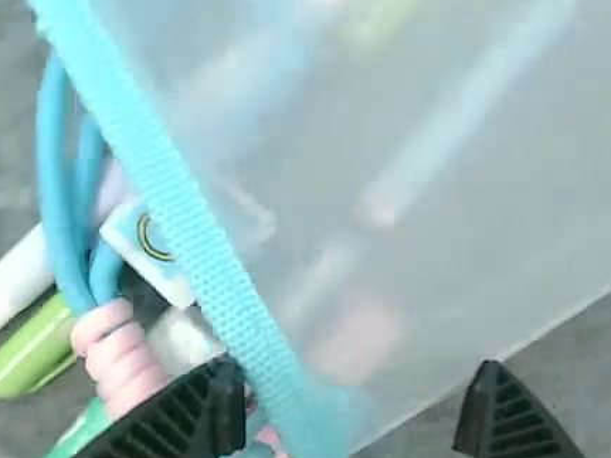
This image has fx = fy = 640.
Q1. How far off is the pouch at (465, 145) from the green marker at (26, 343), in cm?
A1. The distance is about 11.5 centimetres.

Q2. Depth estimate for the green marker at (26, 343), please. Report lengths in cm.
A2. I'd say 14.6 centimetres.

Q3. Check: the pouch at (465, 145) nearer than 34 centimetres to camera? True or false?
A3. true

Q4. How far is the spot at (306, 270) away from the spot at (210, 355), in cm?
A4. approx 3.2 centimetres

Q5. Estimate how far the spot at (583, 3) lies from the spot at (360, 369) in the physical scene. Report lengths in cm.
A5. The distance is about 10.4 centimetres.

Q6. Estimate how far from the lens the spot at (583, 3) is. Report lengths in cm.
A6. Close to 15.9 centimetres.

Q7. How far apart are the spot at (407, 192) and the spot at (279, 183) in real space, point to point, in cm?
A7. My estimate is 3.2 centimetres.

